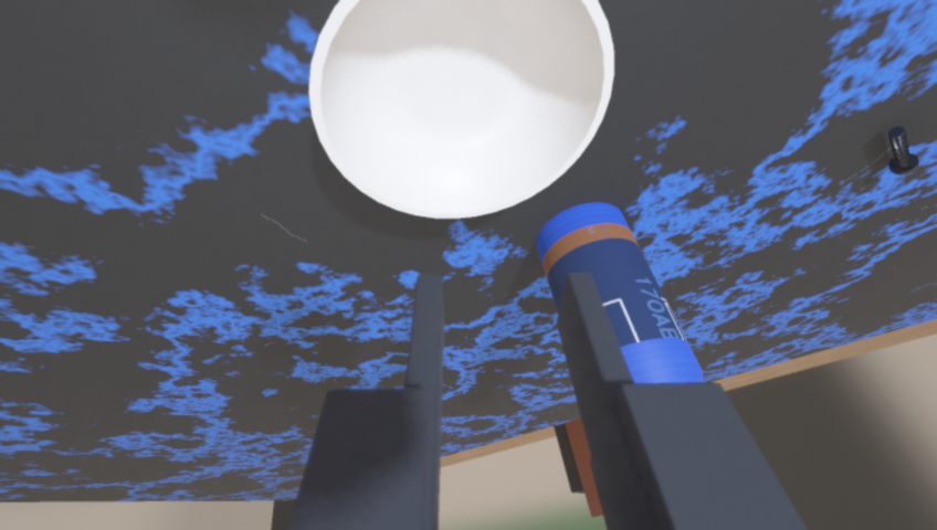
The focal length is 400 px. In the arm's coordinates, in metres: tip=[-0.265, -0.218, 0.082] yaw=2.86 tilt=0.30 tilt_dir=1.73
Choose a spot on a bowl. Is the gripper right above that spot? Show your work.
Bowl: pixel (459, 97)
Spot straight below the gripper: (453, 92)
Gap right in the image: about 0.002 m
Gap up in the image: about -0.003 m
Image right, in the arm's axes = (cos(yaw), sin(yaw)) = (cos(2.86), sin(2.86)) = (-0.961, 0.278)
Image up, in the arm's axes = (-sin(yaw), cos(yaw)) = (-0.278, -0.961)
Move = gap right * image right + gap up * image up = 0.002 * (-0.961, 0.278) + (-0.003) * (-0.278, -0.961) = (-0.001, 0.003) m
Goal = tip + move = (-0.265, -0.218) + (-0.001, 0.003) = (-0.266, -0.215) m
Length of the move = sqrt((-0.001)^2 + 0.003^2) = 0.003 m
Lined up (within 0.02 m)? 0.003 < 0.02, so yes
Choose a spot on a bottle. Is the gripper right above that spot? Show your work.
Bottle: pixel (619, 288)
Spot straight below the gripper: (453, 92)
Gap right in the image: about 0.069 m
Gap up in the image: about -0.074 m
Image right, in the arm's axes = (cos(yaw), sin(yaw)) = (cos(2.86), sin(2.86)) = (-0.961, 0.278)
Image up, in the arm's axes = (-sin(yaw), cos(yaw)) = (-0.278, -0.961)
Move = gap right * image right + gap up * image up = 0.069 * (-0.961, 0.278) + (-0.074) * (-0.278, -0.961) = (-0.046, 0.090) m
Goal = tip + move = (-0.265, -0.218) + (-0.046, 0.090) = (-0.311, -0.128) m
Length of the move = sqrt((-0.046)^2 + 0.090^2) = 0.101 m
Lined up (within 0.02 m)? 0.101 >= 0.02, so no
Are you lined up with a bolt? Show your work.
Bolt: pixel (901, 152)
Spot straight below the gripper: (453, 92)
Gap right in the image: about 0.236 m
Gap up in the image: about -0.052 m
Image right, in the arm's axes = (cos(yaw), sin(yaw)) = (cos(2.86), sin(2.86)) = (-0.961, 0.278)
Image up, in the arm's axes = (-sin(yaw), cos(yaw)) = (-0.278, -0.961)
Move = gap right * image right + gap up * image up = 0.236 * (-0.961, 0.278) + (-0.052) * (-0.278, -0.961) = (-0.212, 0.116) m
Goal = tip + move = (-0.265, -0.218) + (-0.212, 0.116) = (-0.477, -0.102) m
Length of the move = sqrt((-0.212)^2 + 0.116^2) = 0.242 m
Lined up (within 0.02 m)? 0.242 >= 0.02, so no
